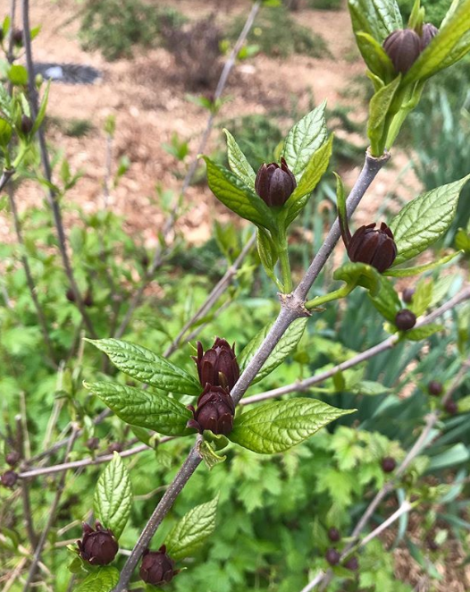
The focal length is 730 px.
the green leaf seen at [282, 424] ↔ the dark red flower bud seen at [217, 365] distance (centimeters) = 2.9
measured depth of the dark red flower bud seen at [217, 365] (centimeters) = 24.2
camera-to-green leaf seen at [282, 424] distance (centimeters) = 23.1
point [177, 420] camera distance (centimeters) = 24.8
